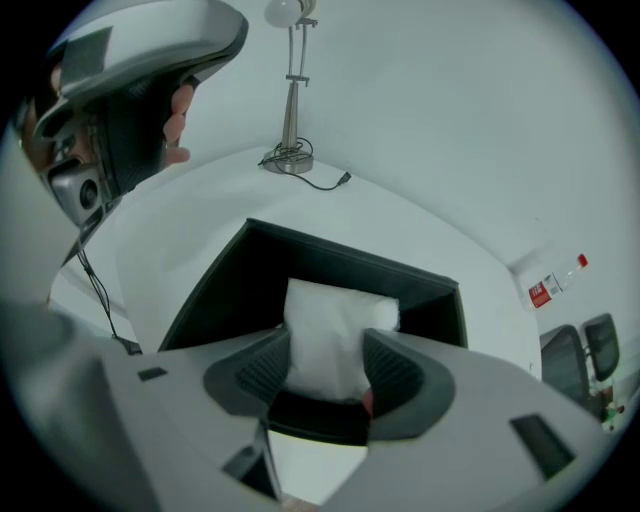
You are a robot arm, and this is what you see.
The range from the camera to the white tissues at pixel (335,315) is 4 inches.
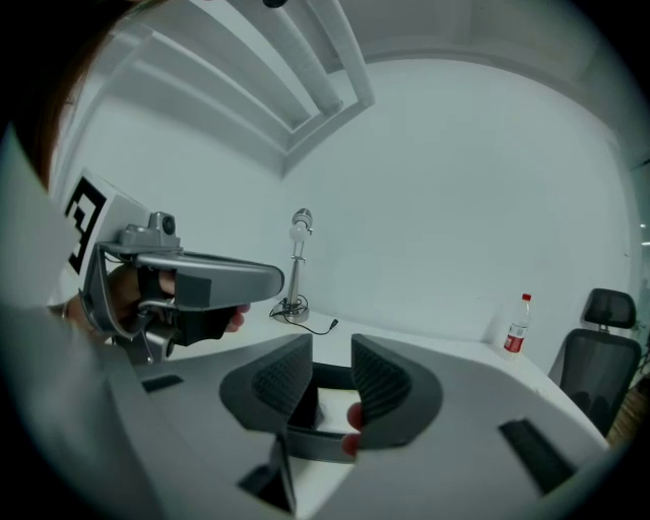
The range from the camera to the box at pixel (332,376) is 9 inches.
